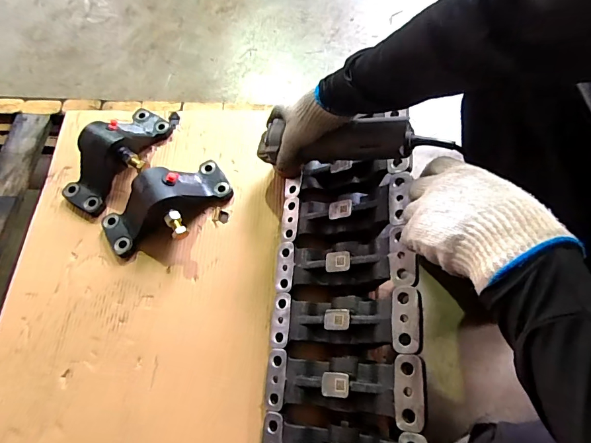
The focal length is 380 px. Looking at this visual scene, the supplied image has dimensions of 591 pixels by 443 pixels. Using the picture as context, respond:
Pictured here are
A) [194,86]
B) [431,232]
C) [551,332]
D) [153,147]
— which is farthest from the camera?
[194,86]

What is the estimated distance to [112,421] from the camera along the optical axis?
1.824 ft

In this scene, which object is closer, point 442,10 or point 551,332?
point 551,332

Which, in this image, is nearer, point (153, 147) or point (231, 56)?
point (153, 147)

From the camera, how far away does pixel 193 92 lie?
0.92 metres

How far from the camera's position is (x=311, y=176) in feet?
2.13

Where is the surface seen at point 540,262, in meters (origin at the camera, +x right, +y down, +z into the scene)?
(0.158, 0.026, 0.244)

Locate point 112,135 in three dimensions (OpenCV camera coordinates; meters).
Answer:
(-0.311, -0.147, 0.643)

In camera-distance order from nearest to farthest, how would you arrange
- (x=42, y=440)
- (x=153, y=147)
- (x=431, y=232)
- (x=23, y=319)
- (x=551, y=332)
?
(x=551, y=332) → (x=431, y=232) → (x=42, y=440) → (x=23, y=319) → (x=153, y=147)

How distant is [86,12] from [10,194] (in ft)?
1.97

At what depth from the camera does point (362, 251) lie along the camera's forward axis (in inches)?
21.98

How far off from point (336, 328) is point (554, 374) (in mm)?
313

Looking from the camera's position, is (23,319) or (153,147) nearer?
(23,319)

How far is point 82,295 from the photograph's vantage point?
618mm

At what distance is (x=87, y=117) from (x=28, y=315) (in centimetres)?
38.0

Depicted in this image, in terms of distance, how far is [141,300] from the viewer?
0.62 meters

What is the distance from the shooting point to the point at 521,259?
0.25 metres

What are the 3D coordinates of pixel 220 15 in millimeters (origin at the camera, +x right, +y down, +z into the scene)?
(-198, -543, 995)

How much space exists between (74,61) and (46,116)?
27.7 cm

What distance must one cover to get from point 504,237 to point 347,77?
0.25 metres

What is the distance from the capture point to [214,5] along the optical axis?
3.295 ft

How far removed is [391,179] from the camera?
1.816ft

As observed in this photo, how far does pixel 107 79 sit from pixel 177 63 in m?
0.17
